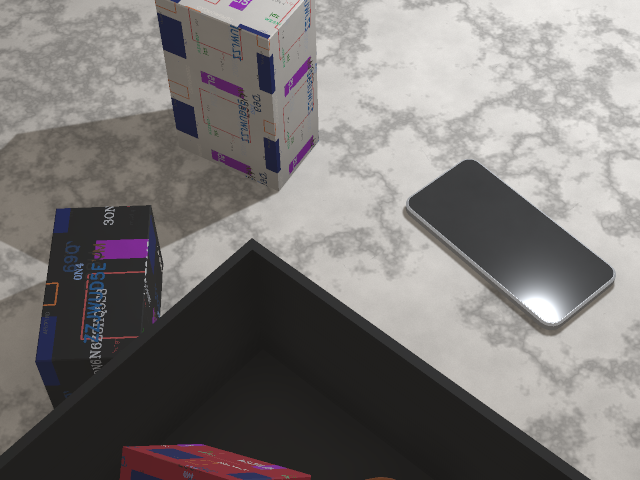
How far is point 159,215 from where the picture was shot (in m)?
0.917

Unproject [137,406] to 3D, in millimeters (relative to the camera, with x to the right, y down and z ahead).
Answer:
(-115, 105, 737)

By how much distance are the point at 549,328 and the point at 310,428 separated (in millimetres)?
189

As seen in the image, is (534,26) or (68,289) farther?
(534,26)

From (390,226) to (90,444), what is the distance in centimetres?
30.4

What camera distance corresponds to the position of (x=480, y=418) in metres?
0.672

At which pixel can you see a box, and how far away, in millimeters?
(96, 292), 784 millimeters

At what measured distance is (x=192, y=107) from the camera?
0.908m

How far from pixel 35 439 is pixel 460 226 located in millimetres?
374

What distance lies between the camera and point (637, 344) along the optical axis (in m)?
0.836

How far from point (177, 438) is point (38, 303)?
0.160 metres

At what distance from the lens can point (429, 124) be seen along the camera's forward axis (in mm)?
971

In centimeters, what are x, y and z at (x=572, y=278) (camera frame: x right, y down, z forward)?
(18.6, 2.8, 86.2)

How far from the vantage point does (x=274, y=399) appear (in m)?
0.810

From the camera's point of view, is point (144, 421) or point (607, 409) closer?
point (144, 421)

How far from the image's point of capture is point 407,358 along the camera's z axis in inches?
27.22

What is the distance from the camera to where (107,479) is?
0.758m

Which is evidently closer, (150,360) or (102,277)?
(150,360)
